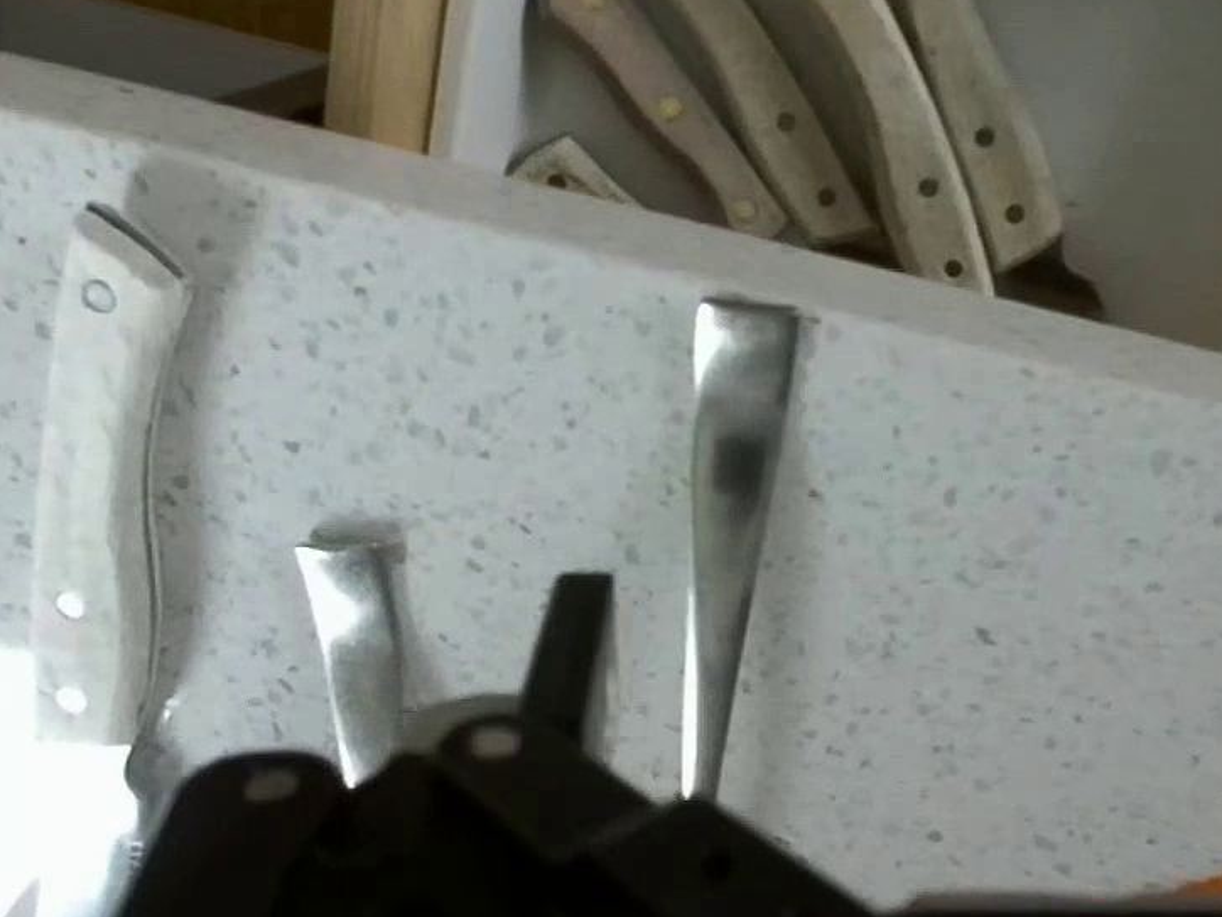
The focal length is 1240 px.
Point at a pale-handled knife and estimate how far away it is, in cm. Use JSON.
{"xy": [127, 291], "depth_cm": 21.7}
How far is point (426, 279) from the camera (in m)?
0.23
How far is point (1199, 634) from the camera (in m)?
0.24
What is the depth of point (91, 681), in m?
0.26
